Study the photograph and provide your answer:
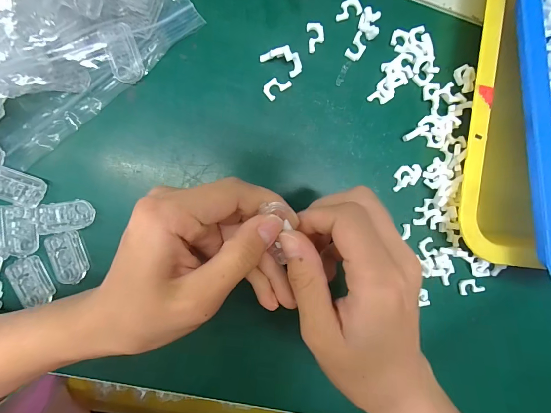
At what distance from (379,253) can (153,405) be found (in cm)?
34.5

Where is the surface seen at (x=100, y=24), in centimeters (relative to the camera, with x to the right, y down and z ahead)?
(-11.4, -11.9, 19.6)

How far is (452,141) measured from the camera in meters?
0.248

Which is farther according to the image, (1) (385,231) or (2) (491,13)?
(2) (491,13)

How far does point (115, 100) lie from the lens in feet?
0.720

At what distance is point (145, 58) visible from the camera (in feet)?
0.711

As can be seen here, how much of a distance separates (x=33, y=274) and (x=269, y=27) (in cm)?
25.0

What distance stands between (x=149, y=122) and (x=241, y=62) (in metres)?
0.083

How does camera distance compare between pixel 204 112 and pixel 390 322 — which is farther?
pixel 204 112

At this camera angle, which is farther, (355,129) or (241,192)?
(355,129)

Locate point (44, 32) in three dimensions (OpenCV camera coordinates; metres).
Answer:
(-0.134, -0.101, 0.173)

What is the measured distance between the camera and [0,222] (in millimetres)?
205

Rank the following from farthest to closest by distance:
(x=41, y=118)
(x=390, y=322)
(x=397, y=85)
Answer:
1. (x=397, y=85)
2. (x=41, y=118)
3. (x=390, y=322)

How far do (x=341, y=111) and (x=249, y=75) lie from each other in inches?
3.08

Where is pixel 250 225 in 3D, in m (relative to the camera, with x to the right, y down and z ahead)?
(-0.012, 0.009, 0.145)

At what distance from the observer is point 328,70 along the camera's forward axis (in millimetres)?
237

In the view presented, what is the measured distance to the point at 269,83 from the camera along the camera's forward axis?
0.229 metres

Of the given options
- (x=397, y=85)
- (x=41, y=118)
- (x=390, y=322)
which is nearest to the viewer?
(x=390, y=322)

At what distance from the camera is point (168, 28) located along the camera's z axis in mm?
218

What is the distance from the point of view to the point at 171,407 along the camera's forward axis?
0.346 meters

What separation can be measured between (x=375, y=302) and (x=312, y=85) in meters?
0.173

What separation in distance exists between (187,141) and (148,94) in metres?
0.044

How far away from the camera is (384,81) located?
0.239 meters
